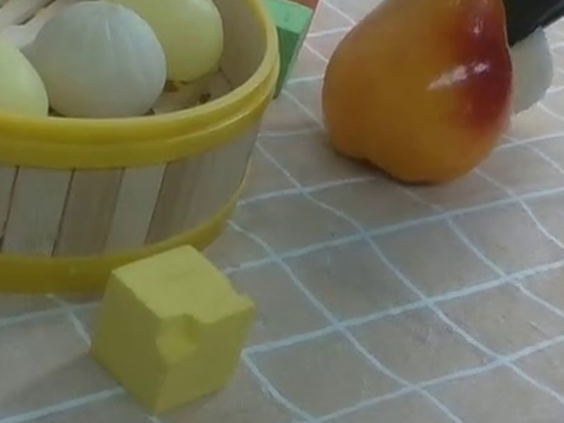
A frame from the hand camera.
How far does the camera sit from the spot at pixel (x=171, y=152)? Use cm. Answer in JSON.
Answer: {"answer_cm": 42.6}
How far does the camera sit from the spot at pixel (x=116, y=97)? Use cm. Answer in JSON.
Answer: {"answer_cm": 46.4}
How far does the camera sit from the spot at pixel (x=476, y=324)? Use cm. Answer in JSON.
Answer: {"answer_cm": 50.2}
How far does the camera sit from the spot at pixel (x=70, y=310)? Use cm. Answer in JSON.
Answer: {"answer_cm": 42.3}
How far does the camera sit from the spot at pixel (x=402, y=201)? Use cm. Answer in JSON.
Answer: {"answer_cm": 56.8}
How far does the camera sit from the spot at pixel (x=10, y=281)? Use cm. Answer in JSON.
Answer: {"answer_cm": 41.9}
